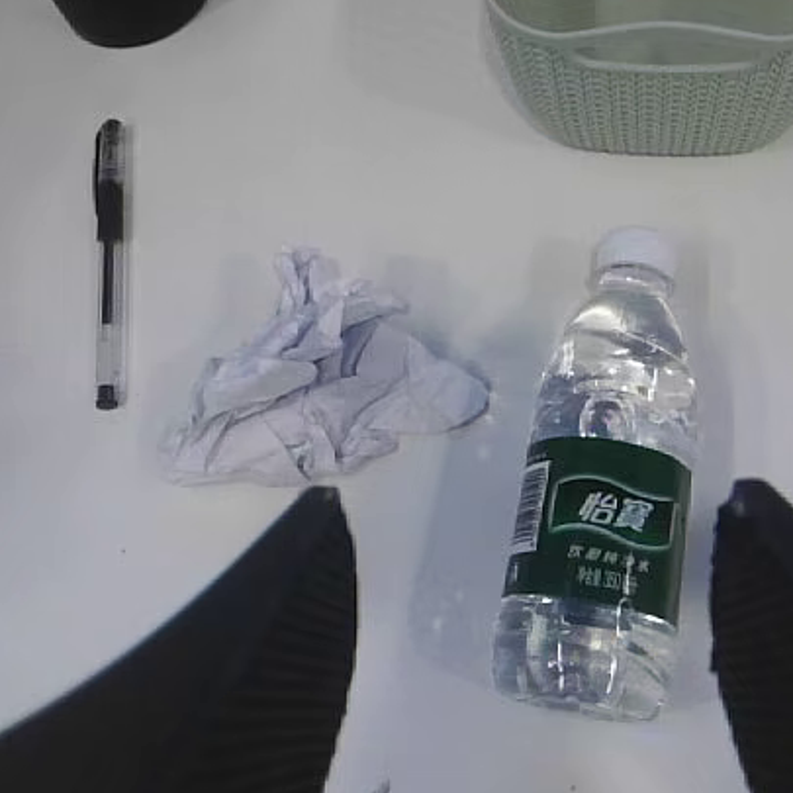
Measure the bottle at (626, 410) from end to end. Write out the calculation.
Real span ≈ 17.5 cm
Endpoints: (573, 710), (658, 236)
Span in pixels = √((658 - 573)² + (710 - 236)²) = 482 px
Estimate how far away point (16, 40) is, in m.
0.51
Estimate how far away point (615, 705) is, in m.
0.30
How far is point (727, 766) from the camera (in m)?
0.33
